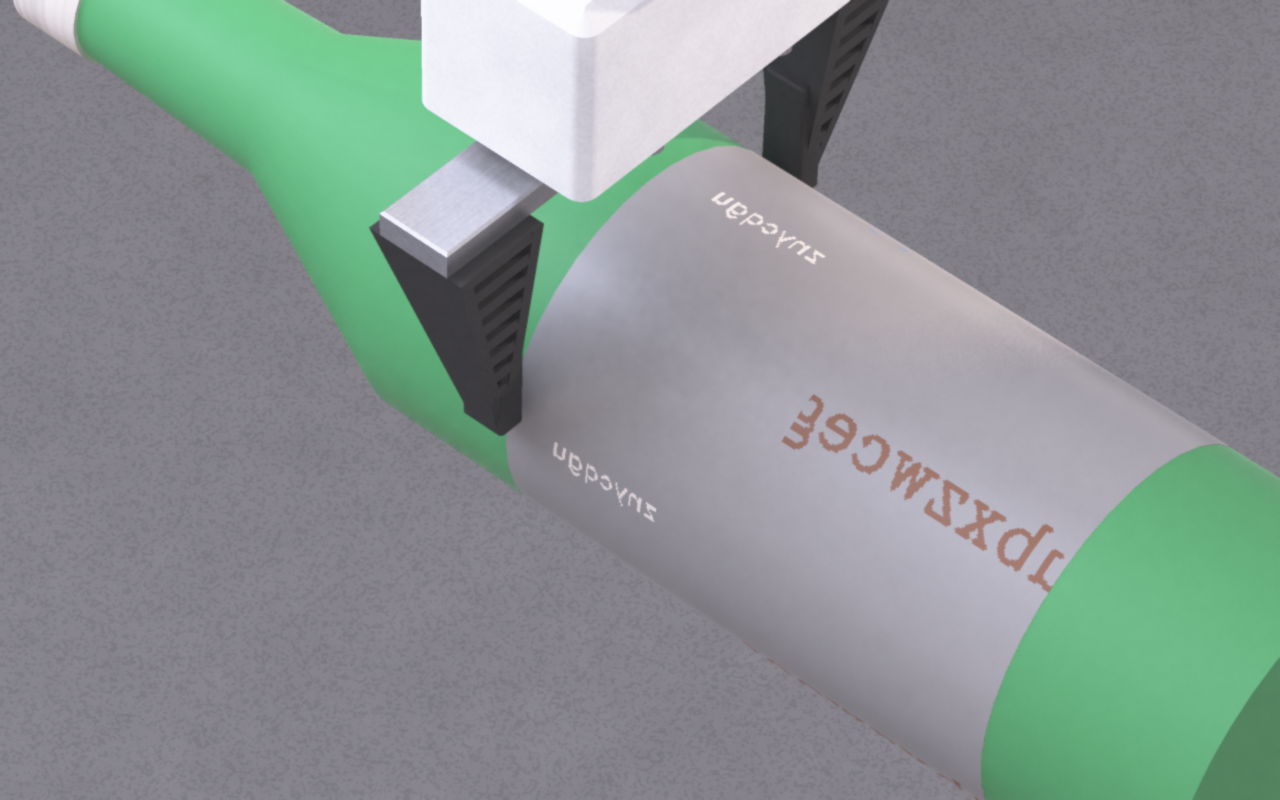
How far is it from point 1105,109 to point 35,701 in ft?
2.095

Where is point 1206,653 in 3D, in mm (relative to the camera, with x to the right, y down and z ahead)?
(94, 42, 903)

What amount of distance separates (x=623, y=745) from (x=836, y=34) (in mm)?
1452

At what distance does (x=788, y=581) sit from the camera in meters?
0.944

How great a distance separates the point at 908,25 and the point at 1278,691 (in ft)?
6.071

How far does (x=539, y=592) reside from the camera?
8.121 ft

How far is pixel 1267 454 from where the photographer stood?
2544mm

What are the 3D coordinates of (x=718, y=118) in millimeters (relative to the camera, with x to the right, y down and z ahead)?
(39, -140, 2693)

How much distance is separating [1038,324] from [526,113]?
1.700 m

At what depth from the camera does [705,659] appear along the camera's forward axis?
245.0 cm

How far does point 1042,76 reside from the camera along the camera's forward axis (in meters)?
2.719

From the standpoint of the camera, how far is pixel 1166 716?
2.966ft

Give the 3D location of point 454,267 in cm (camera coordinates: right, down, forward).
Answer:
(-3.1, -2.2, 91.7)

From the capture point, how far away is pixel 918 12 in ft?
9.021

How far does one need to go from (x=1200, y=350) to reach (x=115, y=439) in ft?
1.697

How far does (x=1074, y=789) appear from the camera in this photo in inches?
36.12

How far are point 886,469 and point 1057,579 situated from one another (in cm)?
3.7

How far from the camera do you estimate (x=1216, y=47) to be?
2736 mm
